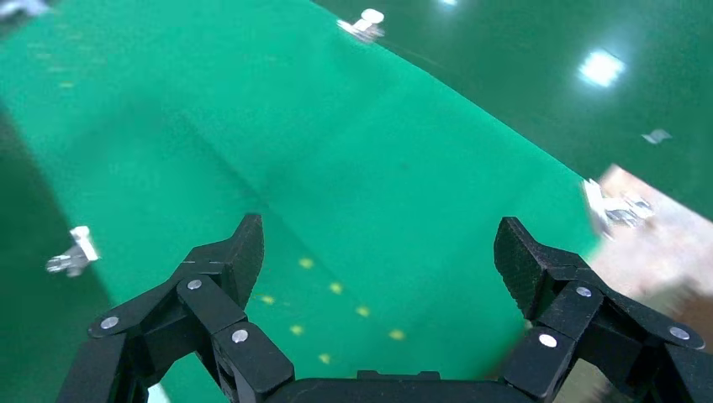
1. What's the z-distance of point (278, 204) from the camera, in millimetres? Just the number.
553
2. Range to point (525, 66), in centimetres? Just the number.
56.8
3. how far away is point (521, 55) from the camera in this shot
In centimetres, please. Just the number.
57.7
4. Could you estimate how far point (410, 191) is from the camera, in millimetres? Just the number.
517
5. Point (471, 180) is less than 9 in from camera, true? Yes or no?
no
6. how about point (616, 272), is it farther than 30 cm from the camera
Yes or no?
yes
